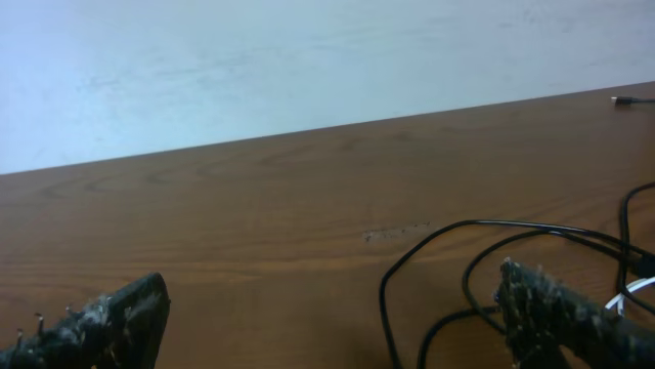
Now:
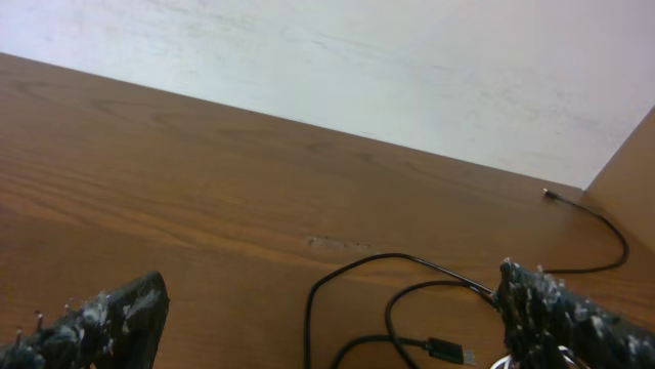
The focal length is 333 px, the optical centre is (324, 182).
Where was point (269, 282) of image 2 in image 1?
[337, 289]
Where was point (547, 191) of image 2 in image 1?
[616, 98]
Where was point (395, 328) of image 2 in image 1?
[477, 299]
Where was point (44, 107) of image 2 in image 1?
[111, 196]
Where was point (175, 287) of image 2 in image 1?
[253, 319]
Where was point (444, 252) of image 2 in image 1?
[512, 204]
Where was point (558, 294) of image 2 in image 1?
on the gripper
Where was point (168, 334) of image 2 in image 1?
[257, 364]
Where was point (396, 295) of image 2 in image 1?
[470, 265]
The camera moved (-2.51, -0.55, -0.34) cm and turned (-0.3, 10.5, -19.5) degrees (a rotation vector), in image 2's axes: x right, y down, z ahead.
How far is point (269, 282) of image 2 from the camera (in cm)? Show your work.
Same point in image 1: (337, 289)
Lens distortion: small
With the camera's turn undone = (337, 289) rotated by (0.3, -10.5, 19.5) degrees = (240, 277)
Parallax in x = 240 - 269 = -29 px
Pixels from centre = 240 - 324 = -84 px
Depth = (focal length × move right - pixels from centre × move ahead) / parallax = (333 × (-2.51) - (-84) × (-0.34)) / (-29) = (-835.83 - 28.56) / (-29) = -864.39 / (-29) = 29.8 cm
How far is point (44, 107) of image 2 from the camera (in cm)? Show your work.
Same point in image 1: (111, 196)
Lens distortion: small
With the camera's turn undone = (111, 196) rotated by (0.3, -10.5, 19.5) degrees = (23, 102)
Parallax in x = 23 - 44 = -21 px
Pixels from centre = 23 - 324 = -301 px
Depth = (focal length × move right - pixels from centre × move ahead) / parallax = (333 × (-2.51) - (-301) × (-0.34)) / (-21) = (-835.83 - 102.34) / (-21) = -938.17 / (-21) = 44.7 cm
